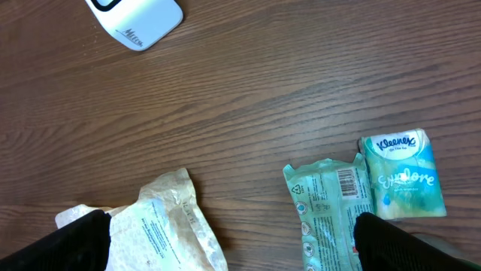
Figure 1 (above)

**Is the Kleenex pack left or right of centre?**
Right

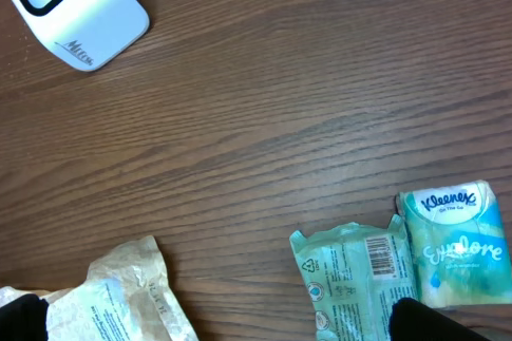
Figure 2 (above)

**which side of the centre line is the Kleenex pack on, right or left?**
Right

